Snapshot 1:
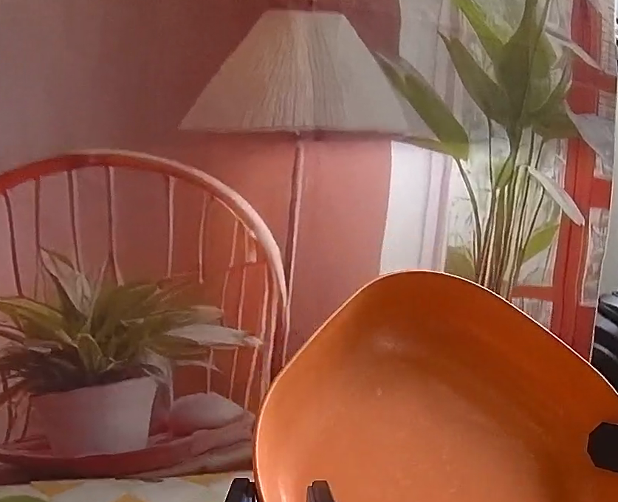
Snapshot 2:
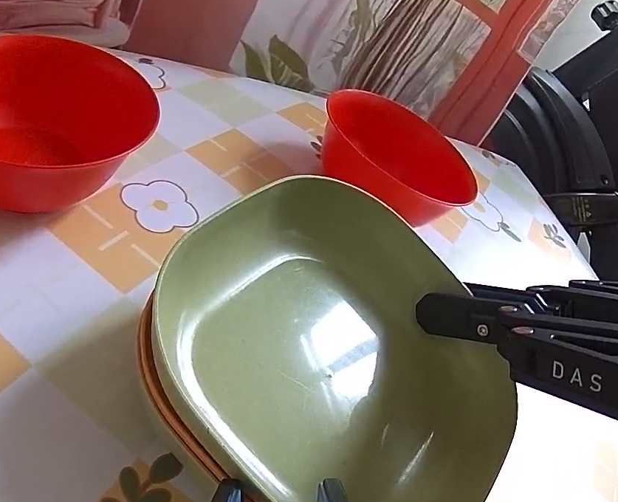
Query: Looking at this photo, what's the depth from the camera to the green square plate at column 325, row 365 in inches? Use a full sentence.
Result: Relative to the camera, the green square plate at column 325, row 365 sits at a depth of 8.5in.
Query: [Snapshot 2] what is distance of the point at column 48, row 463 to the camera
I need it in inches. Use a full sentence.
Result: Judging by eye, the point at column 48, row 463 is 6.7in from the camera.
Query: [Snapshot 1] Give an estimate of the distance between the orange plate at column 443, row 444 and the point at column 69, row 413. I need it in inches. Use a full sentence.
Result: Measured in 3D, the distance from the orange plate at column 443, row 444 to the point at column 69, row 413 is 19.0in.
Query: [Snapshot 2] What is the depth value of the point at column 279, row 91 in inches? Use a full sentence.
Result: The photo places the point at column 279, row 91 at a depth of 18.1in.
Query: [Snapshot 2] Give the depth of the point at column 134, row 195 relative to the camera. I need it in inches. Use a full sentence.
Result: The camera sees the point at column 134, row 195 at a depth of 11.3in.
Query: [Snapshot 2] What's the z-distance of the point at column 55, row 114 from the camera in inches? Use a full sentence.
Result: From the lens, the point at column 55, row 114 is about 10.9in away.
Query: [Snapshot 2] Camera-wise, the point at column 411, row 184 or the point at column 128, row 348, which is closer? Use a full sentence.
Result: When the point at column 411, row 184 and the point at column 128, row 348 are compared by distance to the camera, the closer is the point at column 128, row 348.
